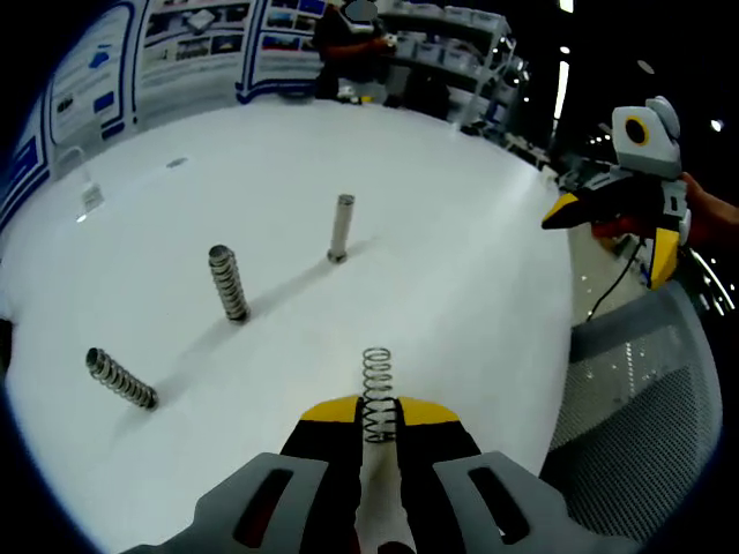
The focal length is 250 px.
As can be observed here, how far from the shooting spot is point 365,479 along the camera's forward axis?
9.9 centimetres

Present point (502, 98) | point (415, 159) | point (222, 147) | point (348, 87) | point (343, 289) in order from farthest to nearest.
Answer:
point (502, 98), point (348, 87), point (415, 159), point (222, 147), point (343, 289)

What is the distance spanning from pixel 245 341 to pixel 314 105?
1001 mm

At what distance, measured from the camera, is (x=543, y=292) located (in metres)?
0.248

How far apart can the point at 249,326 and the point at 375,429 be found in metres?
0.102

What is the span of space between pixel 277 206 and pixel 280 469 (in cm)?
24.6

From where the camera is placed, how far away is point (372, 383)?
14.0 cm

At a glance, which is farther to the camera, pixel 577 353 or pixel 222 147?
pixel 222 147

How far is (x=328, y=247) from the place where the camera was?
21.2cm

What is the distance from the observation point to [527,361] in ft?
0.571

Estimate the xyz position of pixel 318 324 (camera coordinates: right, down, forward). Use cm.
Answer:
(-3.7, 2.8, 15.9)

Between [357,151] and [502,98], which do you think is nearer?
[357,151]

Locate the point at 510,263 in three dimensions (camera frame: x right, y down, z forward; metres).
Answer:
(0.171, -0.023, 0.270)

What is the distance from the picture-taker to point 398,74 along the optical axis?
7.837 feet

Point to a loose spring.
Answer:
(375,386)

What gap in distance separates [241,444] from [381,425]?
0.261ft

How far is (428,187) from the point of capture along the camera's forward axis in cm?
36.1

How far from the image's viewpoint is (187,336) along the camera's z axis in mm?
126
